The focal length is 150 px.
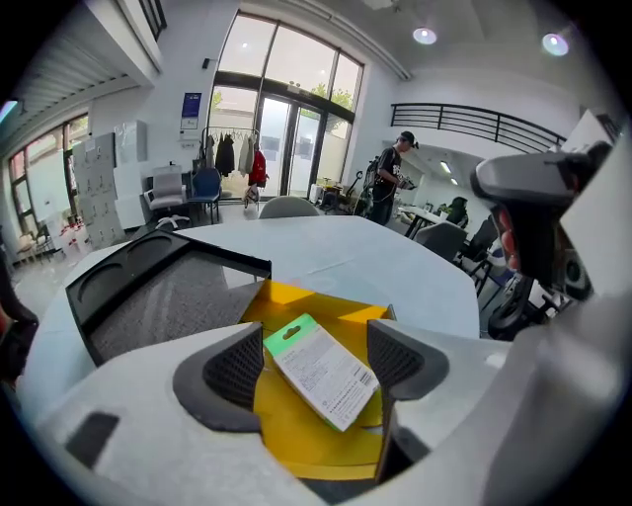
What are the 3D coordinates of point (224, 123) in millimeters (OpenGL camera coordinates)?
(-1784, 2468, -2116)

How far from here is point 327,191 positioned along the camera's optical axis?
360.2 cm

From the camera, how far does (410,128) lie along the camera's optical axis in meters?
3.233

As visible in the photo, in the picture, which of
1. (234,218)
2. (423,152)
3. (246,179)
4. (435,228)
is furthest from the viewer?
(423,152)

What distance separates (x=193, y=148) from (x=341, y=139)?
362.1 centimetres

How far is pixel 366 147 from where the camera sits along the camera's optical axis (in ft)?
12.390

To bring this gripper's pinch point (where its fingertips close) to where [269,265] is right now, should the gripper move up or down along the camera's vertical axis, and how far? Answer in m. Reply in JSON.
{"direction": "up", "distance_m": 0.030}

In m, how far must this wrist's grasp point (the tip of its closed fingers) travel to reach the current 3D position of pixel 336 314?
0.132

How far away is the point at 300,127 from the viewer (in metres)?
2.986

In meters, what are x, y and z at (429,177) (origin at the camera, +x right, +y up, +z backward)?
(4.529, 2.882, -4.802)

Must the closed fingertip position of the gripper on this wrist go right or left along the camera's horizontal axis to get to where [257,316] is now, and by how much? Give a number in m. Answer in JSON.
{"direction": "left", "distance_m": 0.099}

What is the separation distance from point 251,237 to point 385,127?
5576 millimetres

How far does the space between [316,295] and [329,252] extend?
22.3 centimetres

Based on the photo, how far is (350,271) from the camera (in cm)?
36.7

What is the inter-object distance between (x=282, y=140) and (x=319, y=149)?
100.1 cm

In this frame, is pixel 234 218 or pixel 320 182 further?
pixel 320 182

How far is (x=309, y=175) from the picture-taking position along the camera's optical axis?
3764mm

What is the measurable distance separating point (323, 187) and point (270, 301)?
12.463 feet

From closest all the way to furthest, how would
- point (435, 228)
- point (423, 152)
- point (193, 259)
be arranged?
point (193, 259) < point (435, 228) < point (423, 152)

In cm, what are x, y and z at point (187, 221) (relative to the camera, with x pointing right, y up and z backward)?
(-203.9, 43.3, -191.2)

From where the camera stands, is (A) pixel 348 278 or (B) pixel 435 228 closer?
(A) pixel 348 278

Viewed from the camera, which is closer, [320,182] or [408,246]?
[408,246]

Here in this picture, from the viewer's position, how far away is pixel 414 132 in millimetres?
3189

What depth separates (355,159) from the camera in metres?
3.815

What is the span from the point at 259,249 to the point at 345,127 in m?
4.735

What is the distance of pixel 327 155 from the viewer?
3.689 m

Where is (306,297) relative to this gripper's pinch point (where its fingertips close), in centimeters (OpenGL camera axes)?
(-2.2, -2.1, -11.2)
